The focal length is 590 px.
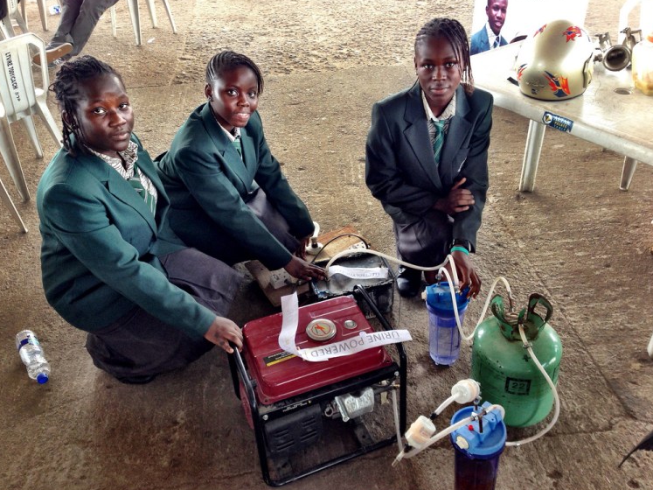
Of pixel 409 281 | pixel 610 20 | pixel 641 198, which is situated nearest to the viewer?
pixel 409 281

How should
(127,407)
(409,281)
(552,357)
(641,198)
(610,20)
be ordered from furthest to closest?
1. (610,20)
2. (641,198)
3. (409,281)
4. (127,407)
5. (552,357)

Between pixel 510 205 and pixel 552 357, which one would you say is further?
pixel 510 205

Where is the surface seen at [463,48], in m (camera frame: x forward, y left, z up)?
(2.12, -0.50, 0.71)

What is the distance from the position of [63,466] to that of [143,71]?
160 inches

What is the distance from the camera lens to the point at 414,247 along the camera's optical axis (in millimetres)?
2485

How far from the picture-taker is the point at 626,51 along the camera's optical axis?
2570mm

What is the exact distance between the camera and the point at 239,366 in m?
1.75

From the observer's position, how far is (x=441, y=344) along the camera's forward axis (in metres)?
2.19

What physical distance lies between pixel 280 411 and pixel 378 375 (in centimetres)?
31

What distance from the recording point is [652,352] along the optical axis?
7.25 feet

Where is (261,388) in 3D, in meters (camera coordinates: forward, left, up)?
(1.70, 0.19, -0.42)

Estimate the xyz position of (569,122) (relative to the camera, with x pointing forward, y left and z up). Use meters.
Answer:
(2.25, -0.93, 0.47)

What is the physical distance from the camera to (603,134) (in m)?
2.13

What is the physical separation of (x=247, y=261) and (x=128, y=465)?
42.2 inches

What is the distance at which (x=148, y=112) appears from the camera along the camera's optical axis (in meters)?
4.48

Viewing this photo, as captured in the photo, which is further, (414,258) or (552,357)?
(414,258)

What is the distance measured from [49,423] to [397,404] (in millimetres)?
1262

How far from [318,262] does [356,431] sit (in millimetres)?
808

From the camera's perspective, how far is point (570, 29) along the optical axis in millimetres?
2399

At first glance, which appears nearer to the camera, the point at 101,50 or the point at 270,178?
the point at 270,178

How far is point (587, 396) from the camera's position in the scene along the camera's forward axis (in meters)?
2.10

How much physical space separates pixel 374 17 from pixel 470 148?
4.33 metres
